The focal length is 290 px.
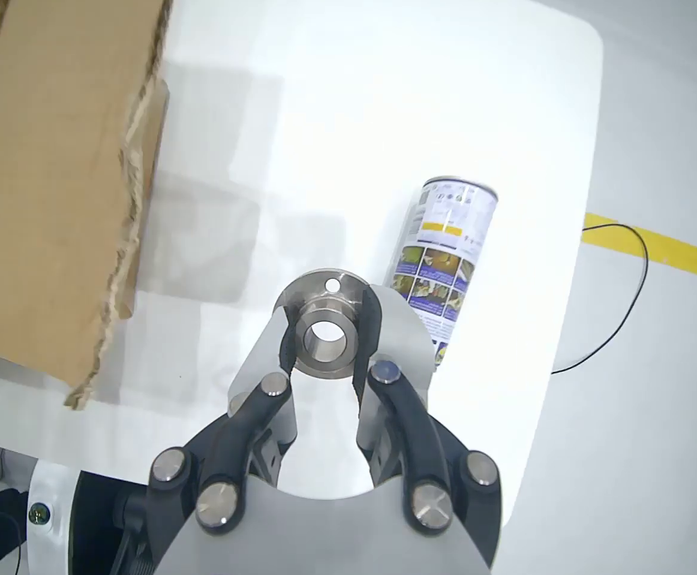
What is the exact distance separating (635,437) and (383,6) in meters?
1.426

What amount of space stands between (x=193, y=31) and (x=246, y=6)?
6.1 centimetres

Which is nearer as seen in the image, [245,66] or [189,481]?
[189,481]

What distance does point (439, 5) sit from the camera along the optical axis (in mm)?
302

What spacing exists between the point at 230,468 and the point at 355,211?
26.4 centimetres

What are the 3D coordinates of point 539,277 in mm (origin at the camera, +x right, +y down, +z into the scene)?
(203, -8, 309)

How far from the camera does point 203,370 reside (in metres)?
0.289

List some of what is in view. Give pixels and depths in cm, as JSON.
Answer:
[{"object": "white table", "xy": [380, 98], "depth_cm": 29.8}, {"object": "spray can", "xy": [448, 260], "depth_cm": 23.9}, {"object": "flanged metal bushing", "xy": [314, 293], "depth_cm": 12.8}]

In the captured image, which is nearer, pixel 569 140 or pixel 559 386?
pixel 569 140

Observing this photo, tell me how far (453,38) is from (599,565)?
1.732 meters

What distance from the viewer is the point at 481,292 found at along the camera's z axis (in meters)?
0.306

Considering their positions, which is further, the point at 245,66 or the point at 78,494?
the point at 78,494

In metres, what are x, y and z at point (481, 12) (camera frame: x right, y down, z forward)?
(0.147, -0.302, 0.305)

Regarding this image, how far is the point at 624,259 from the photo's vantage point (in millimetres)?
941

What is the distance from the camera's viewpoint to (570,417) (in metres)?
0.925

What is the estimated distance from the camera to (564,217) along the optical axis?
0.311 m

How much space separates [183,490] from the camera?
0.062 meters

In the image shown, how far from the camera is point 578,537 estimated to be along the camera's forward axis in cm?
99.0
